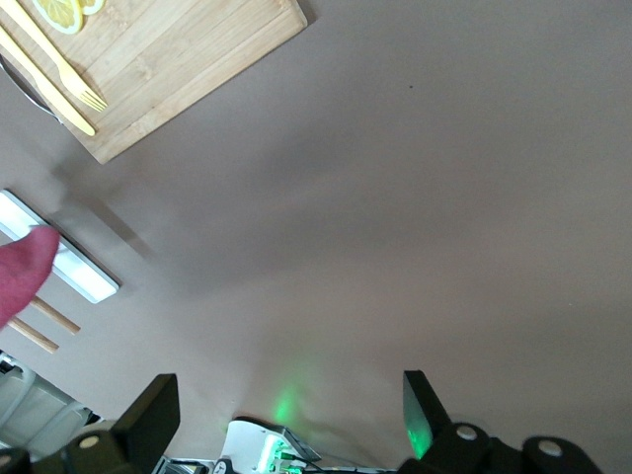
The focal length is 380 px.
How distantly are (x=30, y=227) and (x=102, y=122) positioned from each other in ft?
1.05

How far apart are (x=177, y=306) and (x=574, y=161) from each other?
2.019ft

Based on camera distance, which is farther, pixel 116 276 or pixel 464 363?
pixel 116 276

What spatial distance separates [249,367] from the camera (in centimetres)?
74.3

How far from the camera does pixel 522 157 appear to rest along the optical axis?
0.35 m

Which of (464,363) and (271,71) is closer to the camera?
(271,71)

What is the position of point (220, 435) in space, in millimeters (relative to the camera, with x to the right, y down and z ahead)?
(-268, 542, 1041)

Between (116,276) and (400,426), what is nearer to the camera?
(116,276)

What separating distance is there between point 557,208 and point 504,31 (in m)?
0.18

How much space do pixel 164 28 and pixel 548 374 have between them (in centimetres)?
62.4

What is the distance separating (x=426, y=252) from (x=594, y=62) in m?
0.24

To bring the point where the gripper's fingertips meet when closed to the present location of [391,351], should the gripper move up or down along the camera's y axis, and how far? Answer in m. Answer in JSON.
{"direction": "down", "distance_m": 0.113}

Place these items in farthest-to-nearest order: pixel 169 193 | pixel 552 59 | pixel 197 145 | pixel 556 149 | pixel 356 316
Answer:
pixel 356 316 > pixel 169 193 > pixel 197 145 > pixel 556 149 > pixel 552 59

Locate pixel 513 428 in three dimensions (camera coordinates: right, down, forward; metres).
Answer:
(0.325, 0.315, 0.628)

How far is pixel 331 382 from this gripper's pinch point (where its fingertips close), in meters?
0.56

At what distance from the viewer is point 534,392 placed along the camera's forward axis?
0.56 meters

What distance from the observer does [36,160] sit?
535mm

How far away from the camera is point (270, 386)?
0.77 meters

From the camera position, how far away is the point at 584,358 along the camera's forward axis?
0.49 m

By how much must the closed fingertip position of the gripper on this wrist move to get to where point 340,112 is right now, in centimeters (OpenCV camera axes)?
(3.2, -18.3, 20.7)

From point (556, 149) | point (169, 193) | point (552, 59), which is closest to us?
point (552, 59)

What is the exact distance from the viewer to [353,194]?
1.398 feet

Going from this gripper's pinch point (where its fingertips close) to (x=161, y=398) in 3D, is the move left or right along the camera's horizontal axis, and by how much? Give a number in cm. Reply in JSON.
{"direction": "left", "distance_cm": 4.4}

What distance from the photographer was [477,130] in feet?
1.14

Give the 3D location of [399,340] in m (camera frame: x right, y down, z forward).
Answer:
(0.120, 0.150, 0.565)

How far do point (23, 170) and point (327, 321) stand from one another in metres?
0.50

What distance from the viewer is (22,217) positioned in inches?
24.42
